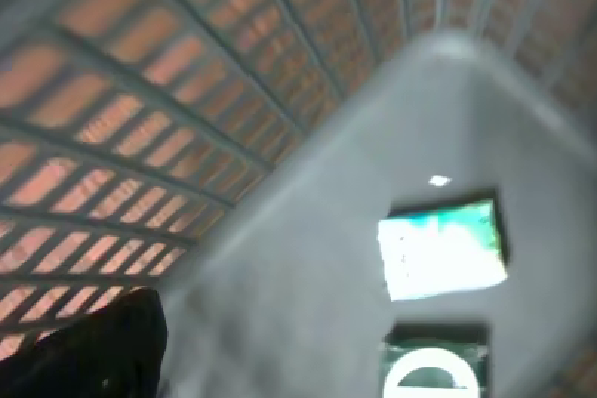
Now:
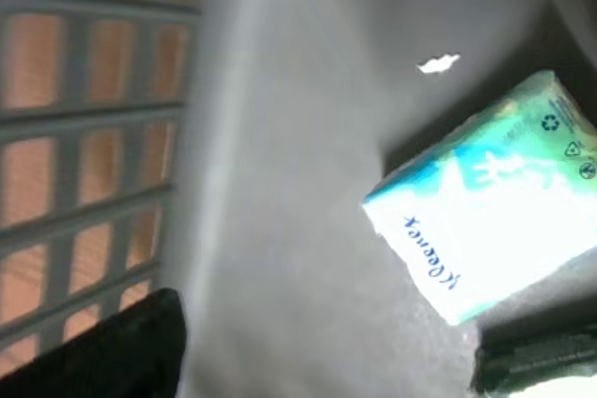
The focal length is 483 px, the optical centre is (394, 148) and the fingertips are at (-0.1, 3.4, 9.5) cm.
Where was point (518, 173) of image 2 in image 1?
[462, 235]
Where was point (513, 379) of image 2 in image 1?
[410, 342]
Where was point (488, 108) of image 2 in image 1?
[456, 205]
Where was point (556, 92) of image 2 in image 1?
[490, 208]
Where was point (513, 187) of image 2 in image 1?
[457, 236]
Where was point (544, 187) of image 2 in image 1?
[471, 245]
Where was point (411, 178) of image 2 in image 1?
[413, 216]
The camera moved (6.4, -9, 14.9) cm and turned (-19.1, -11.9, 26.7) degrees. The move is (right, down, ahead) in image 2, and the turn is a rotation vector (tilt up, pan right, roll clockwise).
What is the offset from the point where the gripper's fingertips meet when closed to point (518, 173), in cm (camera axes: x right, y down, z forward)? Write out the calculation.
In image 1: (462, 235)
Lens distortion: small
Without the rotation = (462, 235) rotated by (19.1, 11.9, -26.7) degrees = (563, 11)
Disparity in y = 11 - 173 = -162 px
Pixels from centre = 11 - 148 = -137 px
Depth = (focal length * move down - pixels from centre * move ahead) / disparity = (483 * (-9) - (-137) * 14.9) / (-162) = (-4347 - (-2041.3)) / (-162) = -2305.7 / (-162) = 14.2 cm
Right of the camera = (x - centre x) * depth / focal length = (518 - 394) * 14.2 / 483 = 3.6 cm
Down from the camera = (y - centre y) * depth / focal length = (173 - 148) * 14.2 / 483 = 0.7 cm
Offset = (right, down, depth) - fingertips = (3.6, 0.7, 14.2) - (-0.1, 3.4, 9.5) = (3.7, -2.7, 4.7) cm
If I closed now, would that point be between the fingertips? no
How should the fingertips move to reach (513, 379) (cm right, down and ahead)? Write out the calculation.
In image 1: (410, 342)
Lens distortion: small
Without the rotation = (410, 342) rotated by (19.1, 11.9, -26.7) degrees = (554, 131)
Disparity in y = 131 - 379 = -248 px
Pixels from centre = 131 - 148 = -17 px
Depth = (focal length * move down - pixels from centre * move ahead) / disparity = (483 * (-9) - (-17) * 14.9) / (-248) = (-4347 - (-253.3)) / (-248) = -4093.7 / (-248) = 16.5 cm
Right of the camera = (x - centre x) * depth / focal length = (513 - 394) * 16.5 / 483 = 4.1 cm
Down from the camera = (y - centre y) * depth / focal length = (379 - 148) * 16.5 / 483 = 7.9 cm
Offset = (right, down, depth) - fingertips = (4.1, 7.9, 16.5) - (-0.1, 3.4, 9.5) = (4.2, 4.5, 7.0) cm
If I closed now, would that point be between the fingertips? no
